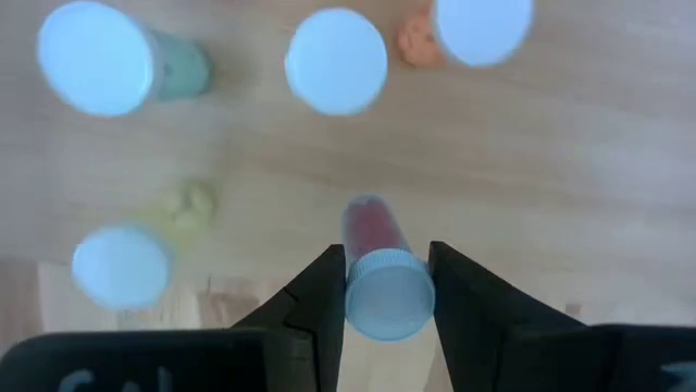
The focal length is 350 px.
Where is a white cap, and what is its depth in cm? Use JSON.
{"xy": [337, 52], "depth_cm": 9.2}
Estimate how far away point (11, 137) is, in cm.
14.8
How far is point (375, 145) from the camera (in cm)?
15.9
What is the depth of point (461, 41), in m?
0.09
